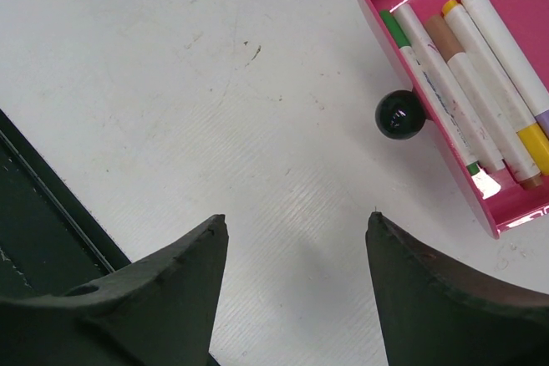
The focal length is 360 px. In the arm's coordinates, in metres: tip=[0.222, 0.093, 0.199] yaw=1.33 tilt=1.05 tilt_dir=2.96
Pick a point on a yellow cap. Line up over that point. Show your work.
Yellow cap: at (534, 139)
Going straight down, the gripper lands at: (318, 231)
Gap right in the picture ≈ 0.131 m
Gap up in the picture ≈ 0.050 m
Picture right, in the arm's axes = (cos(yaw), sin(yaw)) = (cos(1.33), sin(1.33)) = (0.238, 0.971)
Picture up, in the arm's axes = (-sin(yaw), cos(yaw)) = (-0.971, 0.238)
Move = gap right · picture right + gap up · picture up = 0.131 · (0.238, 0.971) + 0.050 · (-0.971, 0.238) = (-0.017, 0.139) m
Goal = tip + move = (0.222, 0.093) + (-0.017, 0.139) = (0.205, 0.232) m
Distance to move = √((-0.017)² + 0.139²) = 0.140 m
Already lined up (within 0.02 m)? 0.140 ≥ 0.02, so no
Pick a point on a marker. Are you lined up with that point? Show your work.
Marker: at (460, 22)
Going straight down, the gripper lands at: (318, 231)
Gap right in the picture ≈ 0.095 m
Gap up in the picture ≈ 0.125 m
Picture right, in the arm's axes = (cos(yaw), sin(yaw)) = (cos(1.33), sin(1.33)) = (0.238, 0.971)
Picture up, in the arm's axes = (-sin(yaw), cos(yaw)) = (-0.971, 0.238)
Move = gap right · picture right + gap up · picture up = 0.095 · (0.238, 0.971) + 0.125 · (-0.971, 0.238) = (-0.099, 0.122) m
Goal = tip + move = (0.222, 0.093) + (-0.099, 0.122) = (0.123, 0.215) m
Distance to move = √((-0.099)² + 0.122²) = 0.157 m
Lined up (within 0.02 m)? 0.157 ≥ 0.02, so no
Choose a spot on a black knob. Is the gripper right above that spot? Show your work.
Black knob: at (401, 117)
Going straight down, the gripper lands at: (318, 231)
Gap right in the picture ≈ 0.056 m
Gap up in the picture ≈ 0.064 m
Picture right, in the arm's axes = (cos(yaw), sin(yaw)) = (cos(1.33), sin(1.33)) = (0.238, 0.971)
Picture up, in the arm's axes = (-sin(yaw), cos(yaw)) = (-0.971, 0.238)
Move = gap right · picture right + gap up · picture up = 0.056 · (0.238, 0.971) + 0.064 · (-0.971, 0.238) = (-0.049, 0.070) m
Goal = tip + move = (0.222, 0.093) + (-0.049, 0.070) = (0.173, 0.163) m
Distance to move = √((-0.049)² + 0.070²) = 0.085 m
Lined up (within 0.02 m)? 0.085 ≥ 0.02, so no
